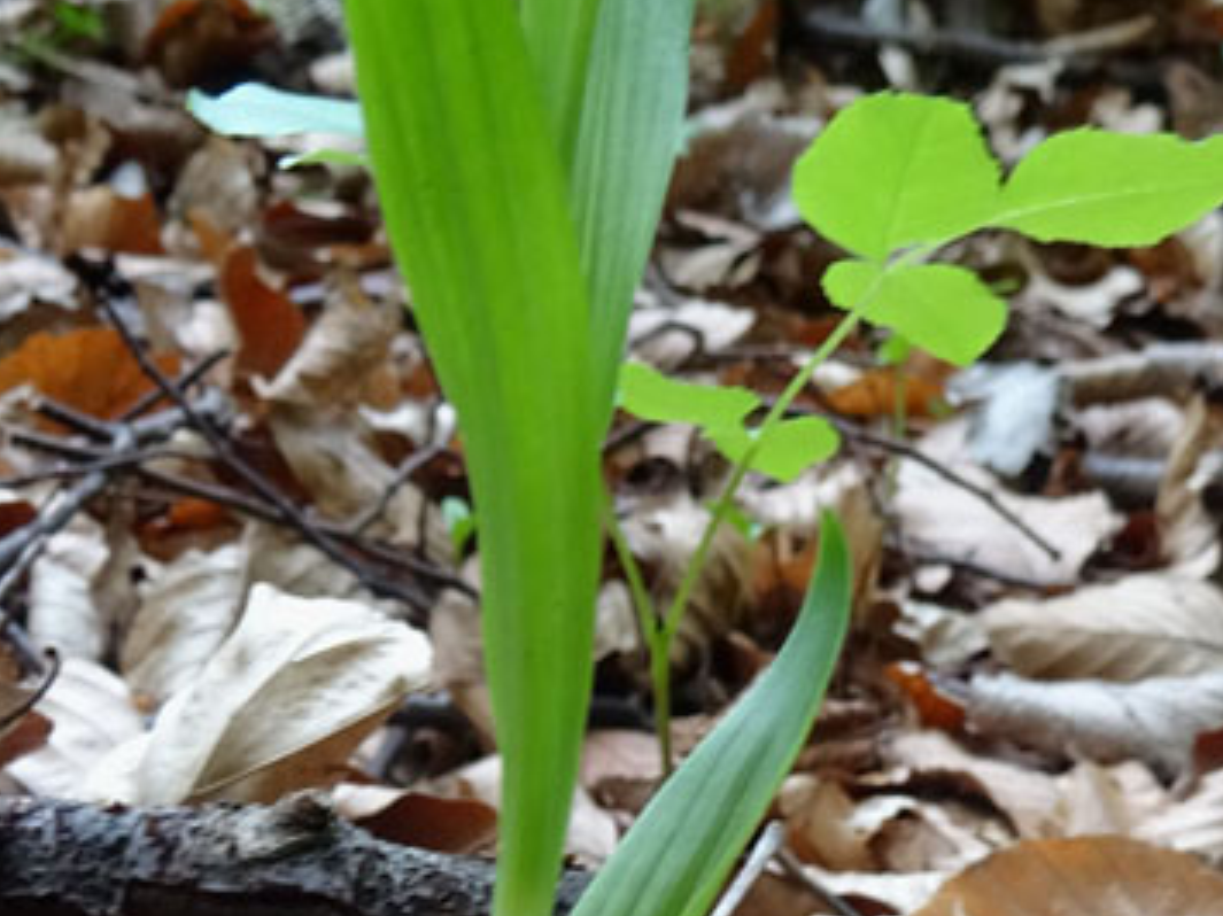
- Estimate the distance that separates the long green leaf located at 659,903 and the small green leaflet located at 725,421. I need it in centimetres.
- My estimate is 11.5 cm.
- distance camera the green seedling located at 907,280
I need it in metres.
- Close to 0.288 m.
